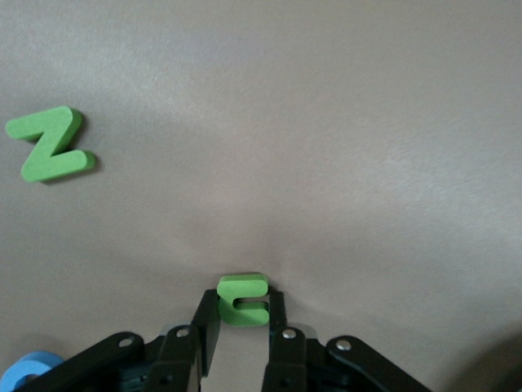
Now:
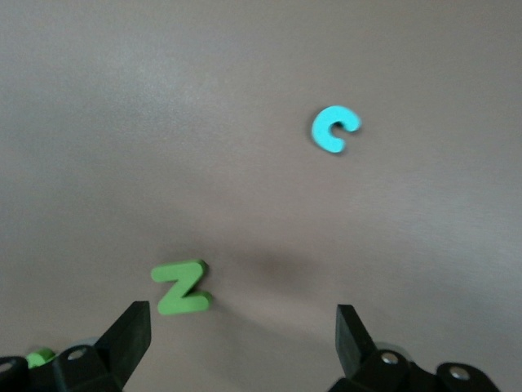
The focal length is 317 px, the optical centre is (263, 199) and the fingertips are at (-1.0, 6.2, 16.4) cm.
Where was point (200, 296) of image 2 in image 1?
[76, 152]
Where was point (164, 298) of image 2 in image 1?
[27, 160]
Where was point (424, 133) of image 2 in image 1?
out of view
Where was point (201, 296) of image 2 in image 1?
[78, 151]
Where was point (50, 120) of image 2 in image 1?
out of view
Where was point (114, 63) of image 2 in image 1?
out of view
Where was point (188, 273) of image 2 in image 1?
[56, 121]
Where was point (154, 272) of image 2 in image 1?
[9, 125]
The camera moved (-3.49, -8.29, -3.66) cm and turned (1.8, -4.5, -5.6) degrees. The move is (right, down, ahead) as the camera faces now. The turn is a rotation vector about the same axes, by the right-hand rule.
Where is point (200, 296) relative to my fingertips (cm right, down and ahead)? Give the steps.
Same point in image 1: (76, 152)
Lens distortion: small
Without the rotation = (76, 152) rotated by (-1.8, 4.5, 5.6) degrees = (114, 148)
Disparity in y = 148 - 296 = -148 px
Pixels from centre = 148 - 199 = -51 px
Depth = (focal length * move down - pixels from centre * move ahead) / disparity = (317 * (-8.29) - (-51) * (-3.66)) / (-148) = (-2627.93 - 186.66) / (-148) = -2814.59 / (-148) = 19.0 cm
Right of the camera = (x - centre x) * depth / focal length = (200 - 263) * 19.0 / 317 = -3.8 cm
Down from the camera = (y - centre y) * depth / focal length = (296 - 199) * 19.0 / 317 = 5.8 cm
From the fingertips = (right, down, depth) - fingertips = (-3.8, 5.8, 19.0) - (-1.0, 6.2, 16.4) = (-2.8, -0.4, 2.6) cm
Is that point where the fingertips would close? no
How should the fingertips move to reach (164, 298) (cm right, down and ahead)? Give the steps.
Same point in image 1: (27, 160)
Lens distortion: small
Without the rotation = (27, 160) rotated by (-1.8, 4.5, 5.6) degrees = (69, 151)
Disparity in y = 151 - 298 = -147 px
Pixels from centre = 151 - 199 = -48 px
Depth = (focal length * move down - pixels from centre * move ahead) / disparity = (317 * (-8.29) - (-48) * (-3.66)) / (-147) = (-2627.93 - 175.68) / (-147) = -2803.61 / (-147) = 19.1 cm
Right of the camera = (x - centre x) * depth / focal length = (164 - 263) * 19.1 / 317 = -6.0 cm
Down from the camera = (y - centre y) * depth / focal length = (298 - 199) * 19.1 / 317 = 6.0 cm
From the fingertips = (right, down, depth) - fingertips = (-6.0, 6.0, 19.1) - (-1.0, 6.2, 16.4) = (-5.0, -0.2, 2.7) cm
Is that point where the fingertips would close? no
